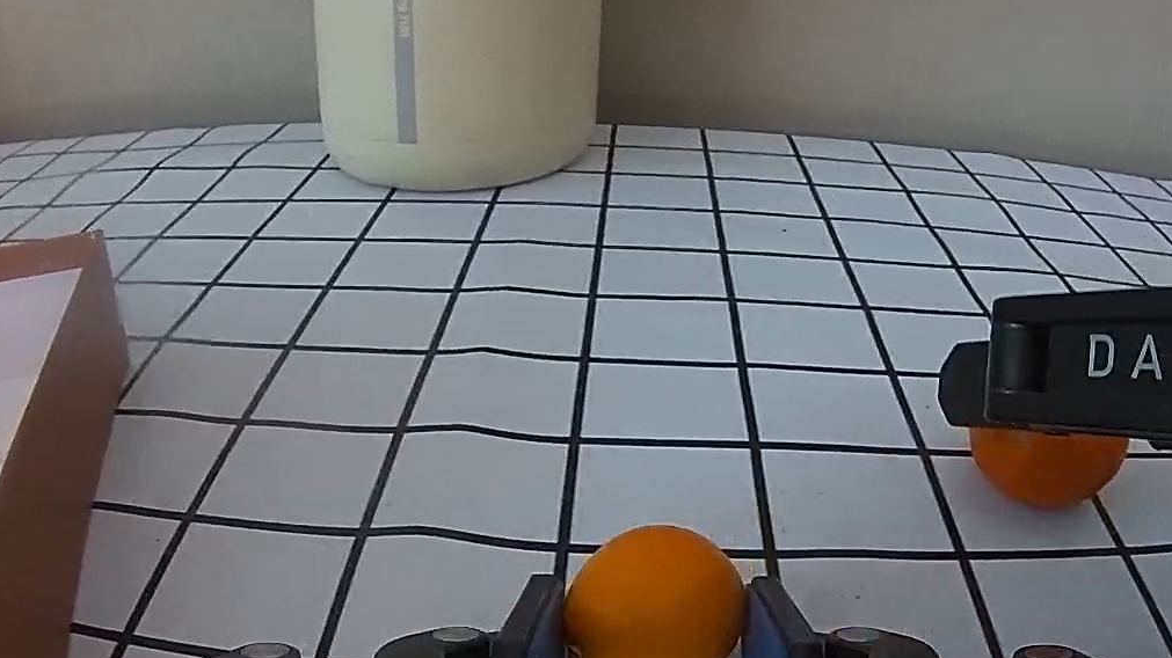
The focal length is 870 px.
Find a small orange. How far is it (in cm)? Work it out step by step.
Pixel: (659, 605)
Opposite edges: (577, 652), (732, 566)
Size in pixels = √((732 − 577)² + (652 − 566)²) = 177 px
True size ≈ 3.1 cm
Distance from the camera = focal length × true size / size in pixels = 870 × 3.1 / 177 = 15.2 cm
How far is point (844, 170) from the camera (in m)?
0.41
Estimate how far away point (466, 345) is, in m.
0.26
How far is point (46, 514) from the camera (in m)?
0.15
